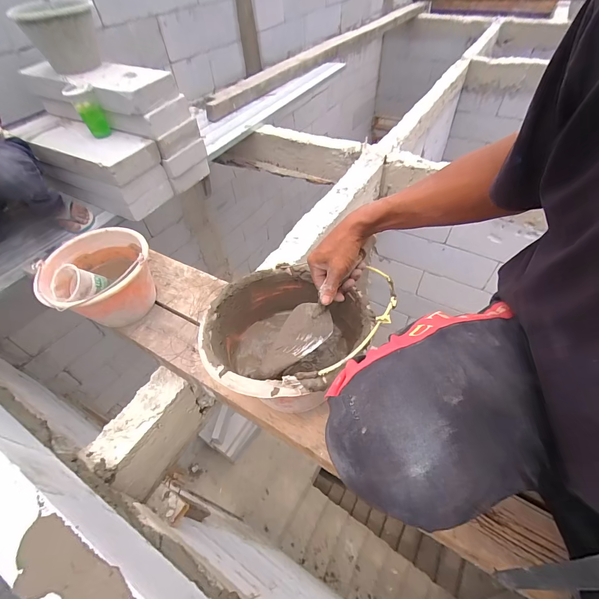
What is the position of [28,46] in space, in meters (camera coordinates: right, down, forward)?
(-1.132, -1.057, 1.326)

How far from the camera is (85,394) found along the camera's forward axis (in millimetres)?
2261

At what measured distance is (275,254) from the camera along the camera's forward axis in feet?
3.602

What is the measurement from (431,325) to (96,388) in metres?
2.654

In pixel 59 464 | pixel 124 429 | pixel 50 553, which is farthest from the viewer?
pixel 124 429

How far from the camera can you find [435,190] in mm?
413

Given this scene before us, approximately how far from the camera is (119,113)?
110.9cm

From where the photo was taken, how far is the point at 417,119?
1.795 meters

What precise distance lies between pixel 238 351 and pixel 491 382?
0.490 m

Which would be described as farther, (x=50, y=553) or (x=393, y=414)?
(x=50, y=553)

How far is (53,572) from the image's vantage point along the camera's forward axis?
377 mm

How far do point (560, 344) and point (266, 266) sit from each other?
92.5cm

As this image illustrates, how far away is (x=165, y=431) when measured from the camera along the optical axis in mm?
768

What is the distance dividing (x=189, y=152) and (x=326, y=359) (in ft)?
3.565

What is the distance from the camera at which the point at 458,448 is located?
190 mm

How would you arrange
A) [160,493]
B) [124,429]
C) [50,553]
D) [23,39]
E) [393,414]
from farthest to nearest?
[23,39], [160,493], [124,429], [50,553], [393,414]

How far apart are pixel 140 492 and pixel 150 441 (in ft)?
0.448

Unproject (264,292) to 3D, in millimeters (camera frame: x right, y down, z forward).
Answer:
(-73, -14, 655)

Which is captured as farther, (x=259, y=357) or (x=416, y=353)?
(x=259, y=357)

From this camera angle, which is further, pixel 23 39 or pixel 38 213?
pixel 23 39

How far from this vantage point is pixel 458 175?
39.5cm

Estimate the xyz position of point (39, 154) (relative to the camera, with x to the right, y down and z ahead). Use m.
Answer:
(-0.956, -0.533, 1.166)

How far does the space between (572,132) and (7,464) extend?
723mm
